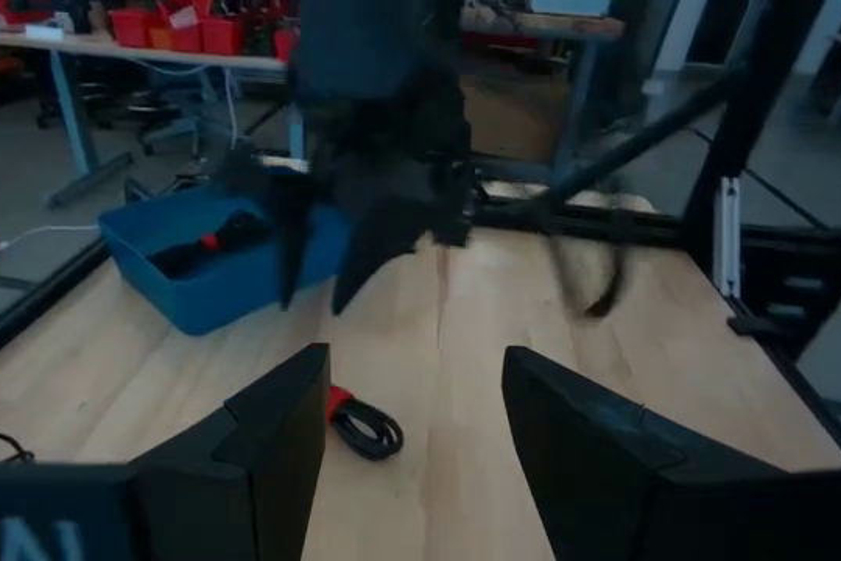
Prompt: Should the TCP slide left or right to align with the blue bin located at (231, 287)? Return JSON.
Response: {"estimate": "left"}

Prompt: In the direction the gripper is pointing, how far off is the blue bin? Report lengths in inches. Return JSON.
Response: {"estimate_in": 14.0}

